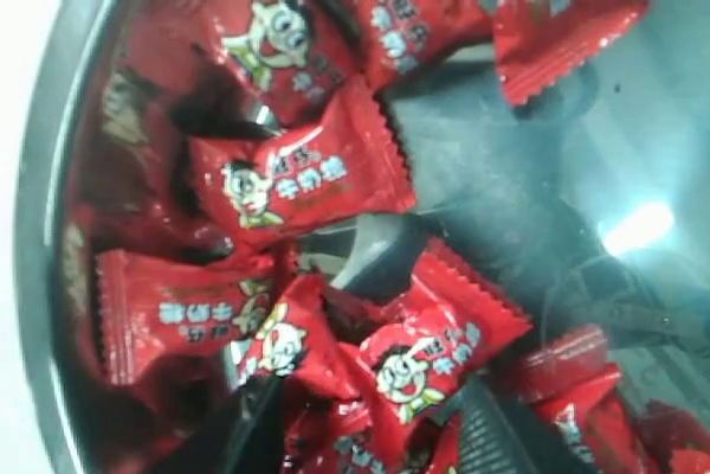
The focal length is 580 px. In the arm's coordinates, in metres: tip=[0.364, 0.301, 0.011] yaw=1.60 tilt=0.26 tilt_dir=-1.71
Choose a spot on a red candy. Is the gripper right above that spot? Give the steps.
Red candy: at (333, 171)
Spot straight below the gripper: (373, 413)
Error right in the image ≈ -0.011 m
Error up in the image ≈ 0.048 m
Image right, in the arm's axes = (cos(yaw), sin(yaw)) = (cos(1.60), sin(1.60)) = (-0.029, 1.000)
Image up, in the arm's axes = (-sin(yaw), cos(yaw)) = (-1.000, -0.029)
Move = error right · image right + error up · image up = -0.011 · (-0.029, 1.000) + 0.048 · (-1.000, -0.029) = (-0.048, -0.012) m
Goal = tip + move = (0.364, 0.301) + (-0.048, -0.012) = (0.316, 0.289) m
Distance to move = √((-0.048)² + (-0.012)²) = 0.049 m
Lined up (within 0.02 m)? 0.049 ≥ 0.02, so no
